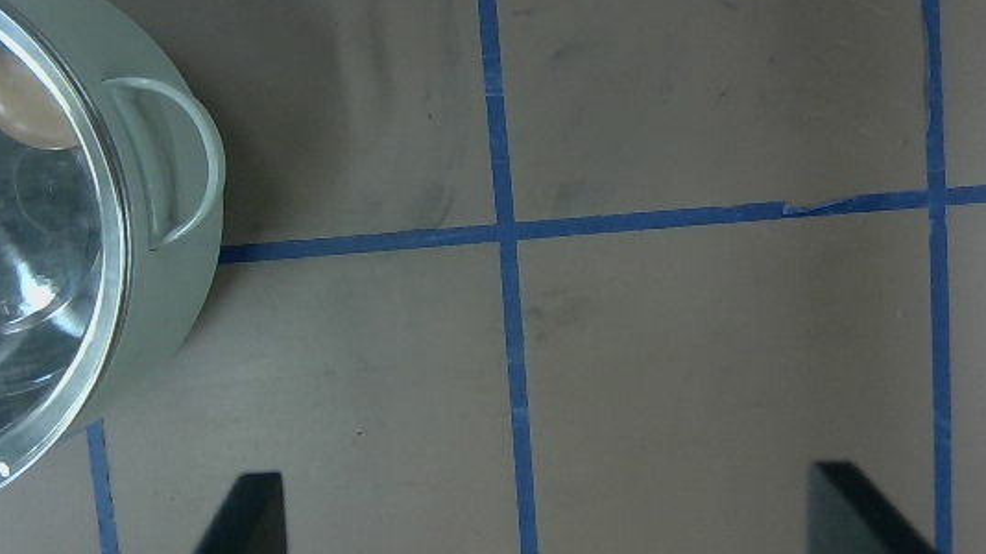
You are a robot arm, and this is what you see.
> How far forward is the brown egg at (17, 104), measured from the fingertips along where the gripper points? Give it in centimetres. Leave out the unit.
25.2
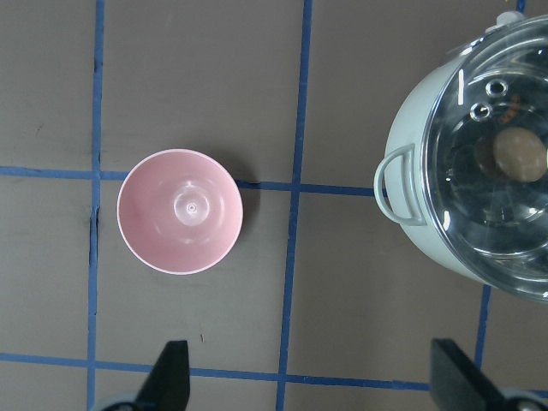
> How far forward is the brown egg at (518, 150), measured from the fingertips along where the gripper points? Give it in centimetres. Leave out the unit.
26.1
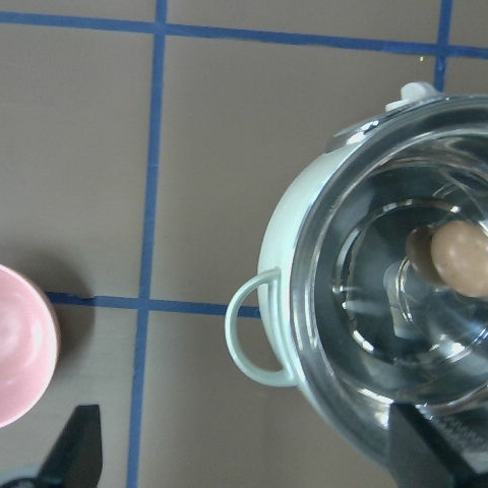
> How far forward is the brown egg at (468, 261), measured from the fingertips along where the gripper points? Give it in centimetres. Leave out the unit.
17.9
